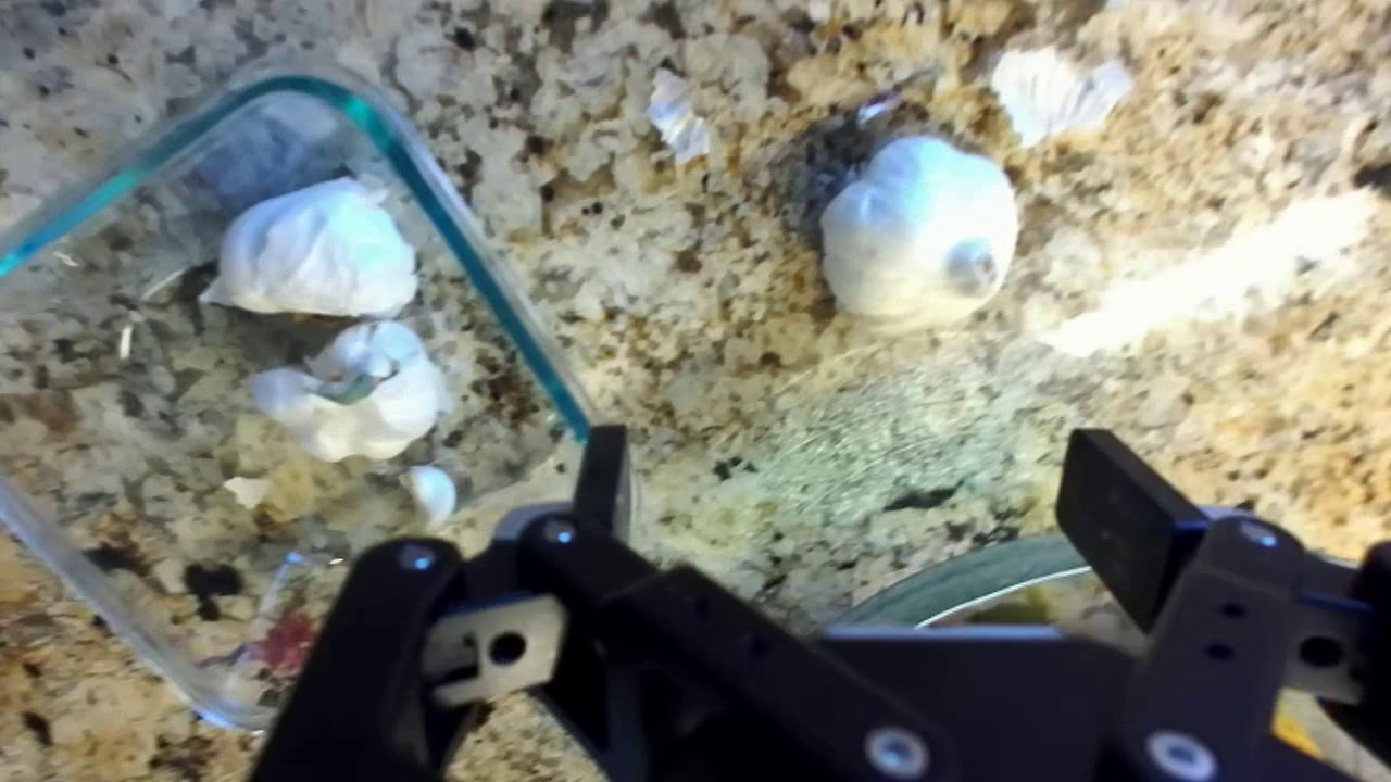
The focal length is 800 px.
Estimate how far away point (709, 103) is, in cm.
25.7
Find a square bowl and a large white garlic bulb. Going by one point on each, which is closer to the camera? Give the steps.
Square bowl: at (204, 566), depth: about 30.8 cm
Large white garlic bulb: at (919, 224), depth: about 23.2 cm
Depths: 23.2 < 30.8
Answer: large white garlic bulb
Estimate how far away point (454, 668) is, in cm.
11.1
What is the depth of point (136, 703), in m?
0.332
